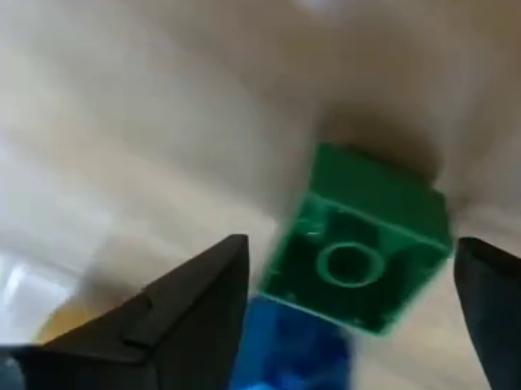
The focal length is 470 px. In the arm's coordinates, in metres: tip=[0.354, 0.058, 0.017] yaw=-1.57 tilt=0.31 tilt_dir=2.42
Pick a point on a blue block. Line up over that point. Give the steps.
Blue block: pixel (297, 351)
Spot straight below the gripper: (355, 258)
Gap right in the picture: about -0.013 m
Gap up in the picture: about -0.028 m
Picture right, in the arm's axes = (cos(yaw), sin(yaw)) = (cos(-1.57), sin(-1.57)) = (0.001, -1.000)
Picture up, in the arm's axes = (-sin(yaw), cos(yaw)) = (1.000, 0.001)
Move = gap right * picture right + gap up * picture up = -0.013 * (0.001, -1.000) + (-0.028) * (1.000, 0.001) = (-0.028, 0.013) m
New position = tip + move = (0.354, 0.058) + (-0.028, 0.013) = (0.326, 0.071) m
Distance to move = sqrt((-0.028)^2 + 0.013^2) = 0.031 m
Lined up to begin with (within 0.02 m)? 0.031 >= 0.02, so no
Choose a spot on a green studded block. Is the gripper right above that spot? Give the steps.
Green studded block: pixel (363, 249)
Spot straight below the gripper: (355, 258)
Gap right in the picture: about 0.003 m
Gap up in the picture: about 0.012 m
Picture right, in the arm's axes = (cos(yaw), sin(yaw)) = (cos(-1.57), sin(-1.57)) = (0.001, -1.000)
Picture up, in the arm's axes = (-sin(yaw), cos(yaw)) = (1.000, 0.001)
Move = gap right * picture right + gap up * picture up = 0.003 * (0.001, -1.000) + 0.012 * (1.000, 0.001) = (0.012, -0.003) m
New position = tip + move = (0.354, 0.058) + (0.012, -0.003) = (0.366, 0.055) m
Distance to move = sqrt(0.012^2 + (-0.003)^2) = 0.012 m
Lined up (within 0.02 m)? 0.012 < 0.02, so yes
